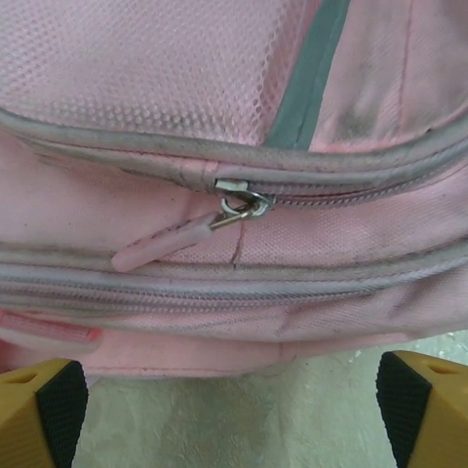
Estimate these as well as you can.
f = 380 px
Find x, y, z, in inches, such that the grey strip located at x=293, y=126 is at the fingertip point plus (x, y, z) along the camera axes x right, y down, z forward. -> [0.5, -2.2, -0.5]
